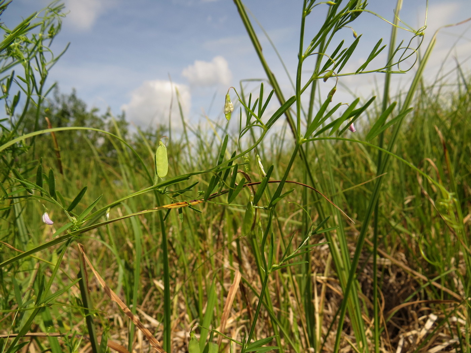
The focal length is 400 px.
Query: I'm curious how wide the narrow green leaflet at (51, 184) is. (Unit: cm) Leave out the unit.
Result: 0.2
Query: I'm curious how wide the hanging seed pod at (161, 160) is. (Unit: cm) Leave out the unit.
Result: 0.4
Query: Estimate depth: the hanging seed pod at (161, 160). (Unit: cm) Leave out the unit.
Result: 14.2
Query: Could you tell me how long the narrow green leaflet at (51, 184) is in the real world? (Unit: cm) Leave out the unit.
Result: 1.1
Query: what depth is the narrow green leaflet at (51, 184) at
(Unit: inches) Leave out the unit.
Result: 5.6
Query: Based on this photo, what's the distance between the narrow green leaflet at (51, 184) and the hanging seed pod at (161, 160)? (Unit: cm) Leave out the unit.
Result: 4.0
